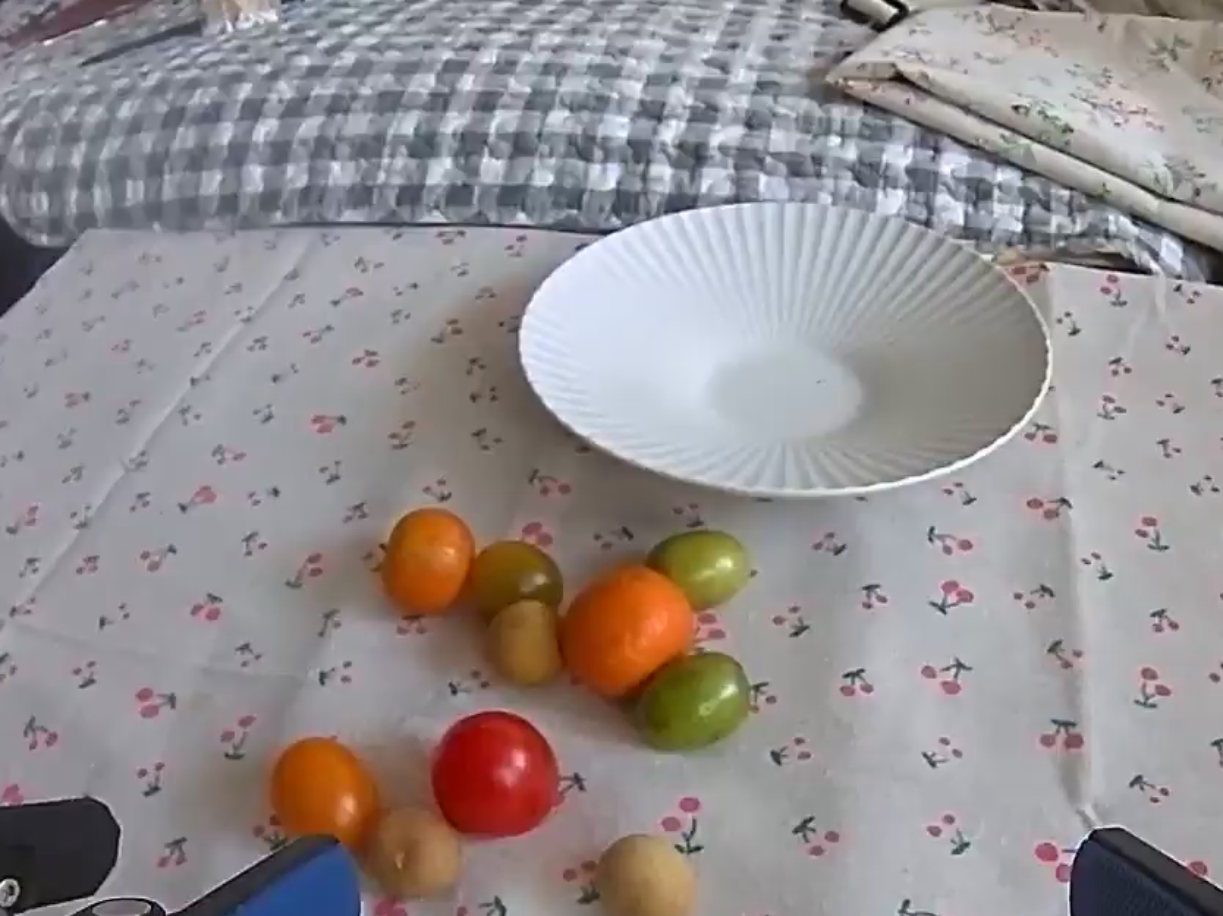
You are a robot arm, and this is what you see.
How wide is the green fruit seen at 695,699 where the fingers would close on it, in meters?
0.037 meters.
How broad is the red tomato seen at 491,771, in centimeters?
3.6 centimeters.
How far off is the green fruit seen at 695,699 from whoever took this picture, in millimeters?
325 millimeters.
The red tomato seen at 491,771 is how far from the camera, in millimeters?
297 millimeters.
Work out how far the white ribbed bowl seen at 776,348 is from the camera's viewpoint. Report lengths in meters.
0.481 meters.
